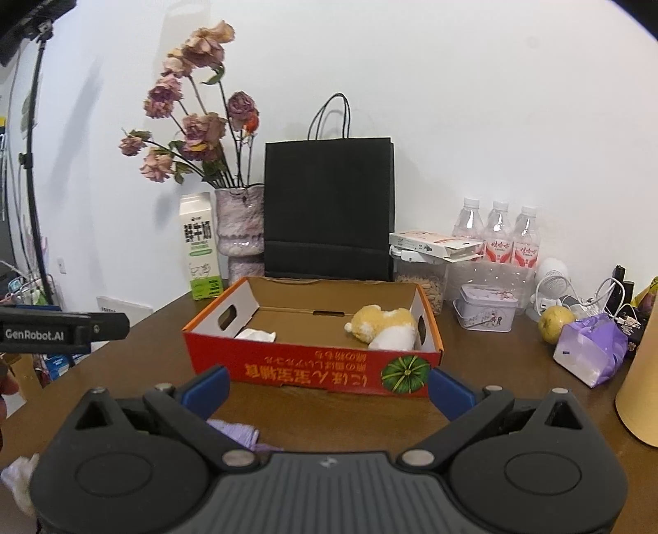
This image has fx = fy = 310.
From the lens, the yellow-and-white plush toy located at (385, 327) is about 42.9 cm away.
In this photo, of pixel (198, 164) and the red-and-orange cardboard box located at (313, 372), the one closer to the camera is the red-and-orange cardboard box located at (313, 372).
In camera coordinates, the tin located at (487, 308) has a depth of 48.5 cm.
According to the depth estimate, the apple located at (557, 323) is 41.1 cm from the camera.
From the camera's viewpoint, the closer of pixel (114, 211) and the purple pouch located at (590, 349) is the purple pouch located at (590, 349).
